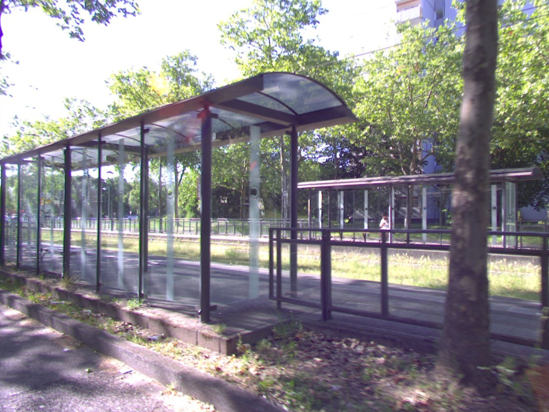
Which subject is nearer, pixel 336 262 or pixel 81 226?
pixel 81 226

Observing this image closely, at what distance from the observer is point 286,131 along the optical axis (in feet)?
19.7

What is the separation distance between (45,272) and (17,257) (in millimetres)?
1946

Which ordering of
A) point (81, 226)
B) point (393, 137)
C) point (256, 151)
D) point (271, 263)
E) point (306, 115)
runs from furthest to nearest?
1. point (393, 137)
2. point (271, 263)
3. point (81, 226)
4. point (306, 115)
5. point (256, 151)

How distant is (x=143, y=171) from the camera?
535 centimetres

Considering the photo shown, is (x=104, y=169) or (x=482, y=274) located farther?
(x=482, y=274)

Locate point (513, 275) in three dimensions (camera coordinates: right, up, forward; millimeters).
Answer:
(4788, -1356, 7822)

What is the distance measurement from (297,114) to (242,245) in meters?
13.6

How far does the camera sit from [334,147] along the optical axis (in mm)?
36272

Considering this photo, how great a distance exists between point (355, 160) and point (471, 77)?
42.8 meters

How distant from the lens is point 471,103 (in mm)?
2739

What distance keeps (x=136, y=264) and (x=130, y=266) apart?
255 mm

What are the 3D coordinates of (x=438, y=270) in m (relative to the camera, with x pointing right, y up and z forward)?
(3.82, -1.47, 9.28)

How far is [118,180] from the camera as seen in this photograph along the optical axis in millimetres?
6005

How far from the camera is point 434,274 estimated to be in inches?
349

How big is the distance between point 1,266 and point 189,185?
48.9 metres

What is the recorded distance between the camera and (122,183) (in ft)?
19.7

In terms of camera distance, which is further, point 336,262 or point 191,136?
point 336,262

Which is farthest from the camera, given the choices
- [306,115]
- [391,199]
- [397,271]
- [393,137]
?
[393,137]

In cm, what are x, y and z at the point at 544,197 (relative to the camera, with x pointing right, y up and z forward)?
(3024, 91, 4351)

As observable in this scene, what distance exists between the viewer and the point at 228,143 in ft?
23.0

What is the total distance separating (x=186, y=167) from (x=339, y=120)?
4072 centimetres

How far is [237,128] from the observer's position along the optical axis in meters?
6.54
